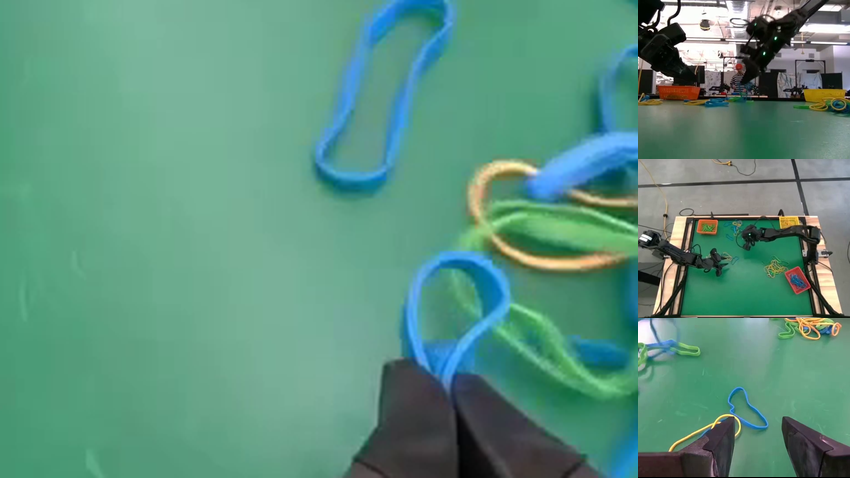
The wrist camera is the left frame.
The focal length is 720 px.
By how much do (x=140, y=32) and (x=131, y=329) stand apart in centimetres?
9.4

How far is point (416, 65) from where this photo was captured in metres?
0.22

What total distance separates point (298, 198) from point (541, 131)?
81 mm

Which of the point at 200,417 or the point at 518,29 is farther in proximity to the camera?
the point at 518,29

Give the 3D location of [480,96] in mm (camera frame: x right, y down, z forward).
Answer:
(51, -45, 226)

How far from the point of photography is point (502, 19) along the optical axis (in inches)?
9.48

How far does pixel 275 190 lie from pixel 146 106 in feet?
0.15

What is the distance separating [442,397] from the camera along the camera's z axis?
9.4cm

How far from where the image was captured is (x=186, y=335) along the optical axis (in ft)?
0.60

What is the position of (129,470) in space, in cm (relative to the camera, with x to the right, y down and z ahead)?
(-4.4, 5.4, 16.9)

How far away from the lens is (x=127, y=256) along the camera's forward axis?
19.2cm

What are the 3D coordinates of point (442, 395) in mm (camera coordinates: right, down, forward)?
(17, 21, 95)

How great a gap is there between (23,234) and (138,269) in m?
0.03

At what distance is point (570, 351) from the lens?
0.599 feet

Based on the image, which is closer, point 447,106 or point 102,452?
point 102,452

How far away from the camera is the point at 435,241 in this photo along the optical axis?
20.2 centimetres

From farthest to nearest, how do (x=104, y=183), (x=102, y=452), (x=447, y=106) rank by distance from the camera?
(x=447, y=106), (x=104, y=183), (x=102, y=452)

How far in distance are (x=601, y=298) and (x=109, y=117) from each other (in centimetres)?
14.8

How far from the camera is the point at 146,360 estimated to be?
0.18m

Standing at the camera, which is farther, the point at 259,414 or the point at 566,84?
the point at 566,84

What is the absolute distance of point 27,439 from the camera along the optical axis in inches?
6.69

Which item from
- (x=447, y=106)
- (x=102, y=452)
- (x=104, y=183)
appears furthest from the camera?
(x=447, y=106)

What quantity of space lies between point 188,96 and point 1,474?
0.11m
